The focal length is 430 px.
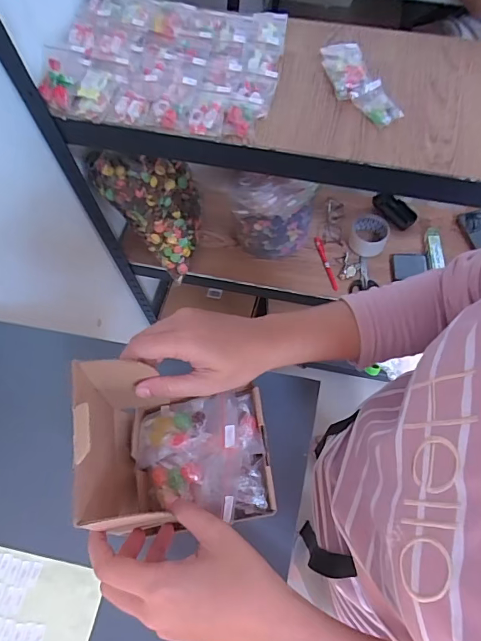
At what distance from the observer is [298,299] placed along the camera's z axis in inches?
39.46

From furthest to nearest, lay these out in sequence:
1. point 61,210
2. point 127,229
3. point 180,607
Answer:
point 127,229 → point 61,210 → point 180,607

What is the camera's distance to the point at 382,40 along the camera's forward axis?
73.7 centimetres

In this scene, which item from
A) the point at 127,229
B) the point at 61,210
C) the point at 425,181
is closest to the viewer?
the point at 425,181

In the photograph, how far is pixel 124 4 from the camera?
79.4 cm

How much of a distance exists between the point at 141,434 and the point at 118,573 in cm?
14.0

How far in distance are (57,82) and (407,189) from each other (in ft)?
1.770

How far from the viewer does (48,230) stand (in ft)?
2.741

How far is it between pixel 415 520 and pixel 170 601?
0.511 ft

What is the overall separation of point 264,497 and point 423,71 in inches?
28.31

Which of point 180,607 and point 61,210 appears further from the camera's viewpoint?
point 61,210

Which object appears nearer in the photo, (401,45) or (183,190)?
(401,45)

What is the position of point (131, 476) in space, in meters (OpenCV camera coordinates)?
(-0.091, 0.136, 0.355)

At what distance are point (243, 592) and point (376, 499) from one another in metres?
0.110

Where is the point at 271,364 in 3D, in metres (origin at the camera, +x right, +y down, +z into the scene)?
(0.028, 0.039, 0.346)

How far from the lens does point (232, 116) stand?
66.7 cm

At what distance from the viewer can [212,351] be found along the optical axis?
0.321 metres

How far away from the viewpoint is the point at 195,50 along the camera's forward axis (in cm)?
74.9

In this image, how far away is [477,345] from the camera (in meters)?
0.250

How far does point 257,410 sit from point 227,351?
7.4cm

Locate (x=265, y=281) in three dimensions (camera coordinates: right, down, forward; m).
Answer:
(0.064, -0.081, 0.997)

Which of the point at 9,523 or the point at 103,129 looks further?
the point at 103,129

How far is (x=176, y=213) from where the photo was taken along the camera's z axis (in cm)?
90.9
